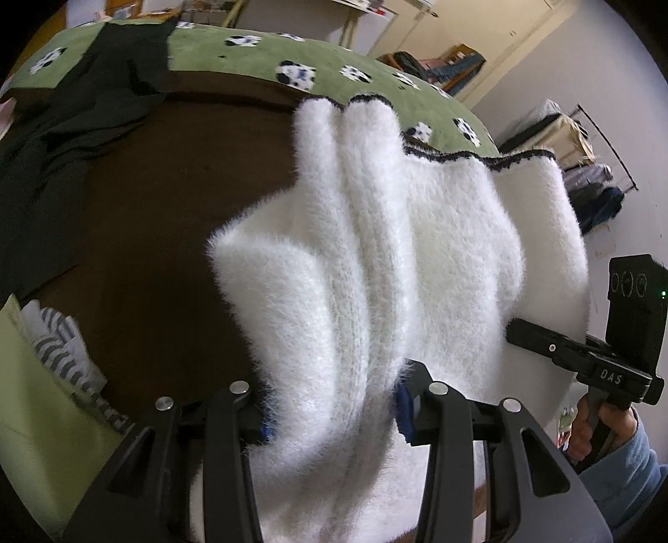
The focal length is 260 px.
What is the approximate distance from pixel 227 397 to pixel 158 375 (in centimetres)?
25.2

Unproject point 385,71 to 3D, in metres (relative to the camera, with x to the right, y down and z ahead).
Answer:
(0.157, -0.636, 0.595)

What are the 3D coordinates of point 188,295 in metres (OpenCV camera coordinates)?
(-0.190, 0.025, 0.290)

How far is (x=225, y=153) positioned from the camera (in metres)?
0.40

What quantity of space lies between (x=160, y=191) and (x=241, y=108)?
280 millimetres

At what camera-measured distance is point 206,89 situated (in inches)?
15.46

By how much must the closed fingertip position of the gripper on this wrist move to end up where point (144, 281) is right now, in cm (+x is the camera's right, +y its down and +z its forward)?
(-25.1, -2.7, 13.7)

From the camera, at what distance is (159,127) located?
350mm

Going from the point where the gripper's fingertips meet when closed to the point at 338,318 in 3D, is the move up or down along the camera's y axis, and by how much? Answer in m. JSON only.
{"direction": "up", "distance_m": 0.021}

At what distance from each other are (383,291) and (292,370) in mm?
40

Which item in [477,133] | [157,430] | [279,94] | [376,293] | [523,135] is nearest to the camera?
[157,430]

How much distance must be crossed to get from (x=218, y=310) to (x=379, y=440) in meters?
0.27

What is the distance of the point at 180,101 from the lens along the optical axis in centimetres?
39.0

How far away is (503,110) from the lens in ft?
3.62

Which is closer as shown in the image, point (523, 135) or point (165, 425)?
point (165, 425)

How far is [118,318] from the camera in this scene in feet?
0.77

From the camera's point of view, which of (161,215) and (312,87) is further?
(312,87)

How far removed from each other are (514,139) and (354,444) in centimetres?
157.7

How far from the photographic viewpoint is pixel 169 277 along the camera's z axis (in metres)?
0.29

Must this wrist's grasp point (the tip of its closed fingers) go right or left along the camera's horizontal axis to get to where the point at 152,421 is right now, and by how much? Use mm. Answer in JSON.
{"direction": "left", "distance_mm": 57}

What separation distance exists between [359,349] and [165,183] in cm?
41.0

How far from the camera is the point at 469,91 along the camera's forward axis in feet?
5.07

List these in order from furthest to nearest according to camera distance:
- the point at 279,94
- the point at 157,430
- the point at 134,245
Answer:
the point at 279,94, the point at 134,245, the point at 157,430

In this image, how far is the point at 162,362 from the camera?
244mm

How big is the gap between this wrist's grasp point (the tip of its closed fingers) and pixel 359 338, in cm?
4.9

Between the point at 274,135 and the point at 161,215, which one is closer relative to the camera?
the point at 161,215

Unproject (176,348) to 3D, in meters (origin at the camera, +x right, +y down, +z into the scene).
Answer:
(-0.194, 0.088, 0.259)
